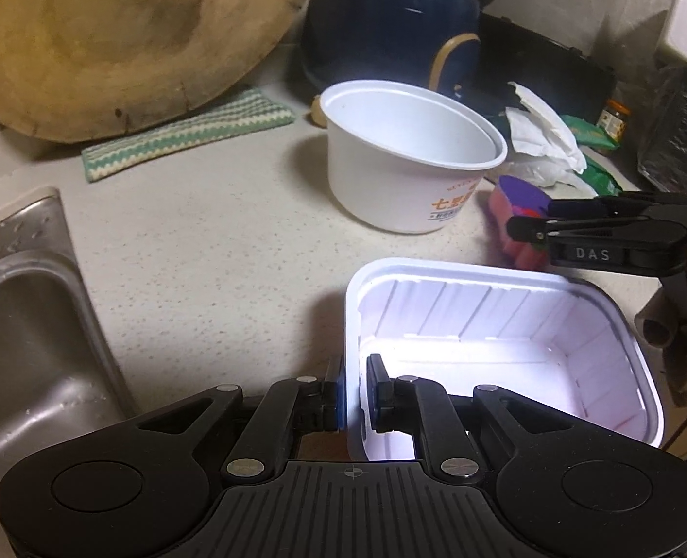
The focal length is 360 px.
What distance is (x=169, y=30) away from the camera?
0.892ft

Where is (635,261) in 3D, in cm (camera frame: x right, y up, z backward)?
(15.0, 0.8, -14.2)

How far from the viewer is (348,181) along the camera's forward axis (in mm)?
254

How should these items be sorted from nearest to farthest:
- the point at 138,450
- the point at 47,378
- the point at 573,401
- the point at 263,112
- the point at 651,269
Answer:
the point at 138,450 → the point at 651,269 → the point at 573,401 → the point at 47,378 → the point at 263,112

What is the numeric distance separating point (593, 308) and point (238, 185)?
28.0 cm

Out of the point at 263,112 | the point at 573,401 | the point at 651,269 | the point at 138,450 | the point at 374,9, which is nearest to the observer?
the point at 138,450

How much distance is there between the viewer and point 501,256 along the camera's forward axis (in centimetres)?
27.9

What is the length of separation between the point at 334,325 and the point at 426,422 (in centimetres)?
13.9

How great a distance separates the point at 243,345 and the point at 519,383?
16.1cm

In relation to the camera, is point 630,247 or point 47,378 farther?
point 47,378

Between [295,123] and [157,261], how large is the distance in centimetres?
23.9

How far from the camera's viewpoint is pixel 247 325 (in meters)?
0.205

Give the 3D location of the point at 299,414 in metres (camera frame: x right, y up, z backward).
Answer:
(-0.012, -0.037, -0.095)

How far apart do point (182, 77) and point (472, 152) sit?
297 mm

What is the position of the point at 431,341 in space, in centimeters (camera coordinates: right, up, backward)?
(4.9, -3.5, -19.9)

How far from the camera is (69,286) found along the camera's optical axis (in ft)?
0.750

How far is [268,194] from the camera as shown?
0.288m

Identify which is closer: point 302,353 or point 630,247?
point 630,247

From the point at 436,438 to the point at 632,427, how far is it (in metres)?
0.154

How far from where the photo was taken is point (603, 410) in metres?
0.160

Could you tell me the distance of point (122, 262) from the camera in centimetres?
22.0

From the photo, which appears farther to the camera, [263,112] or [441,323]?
[263,112]

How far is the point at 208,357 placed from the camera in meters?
0.187
